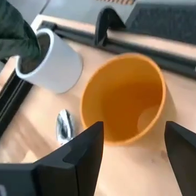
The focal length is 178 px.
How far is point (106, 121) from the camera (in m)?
0.183
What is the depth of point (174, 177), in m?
0.198
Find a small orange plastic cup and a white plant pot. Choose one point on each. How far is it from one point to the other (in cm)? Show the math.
Small orange plastic cup: pixel (124, 97), depth ≈ 20.1 cm
White plant pot: pixel (51, 61), depth ≈ 28.2 cm
Gap in the image plane ≈ 12.8 cm
Depth gap = 28.2 - 20.1 = 8.1 cm
Straight-line distance = sqrt(gap in the image plane^2 + depth gap^2) = sqrt(12.8^2 + 8.1^2) = 15.1 cm
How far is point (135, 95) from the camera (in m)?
0.207
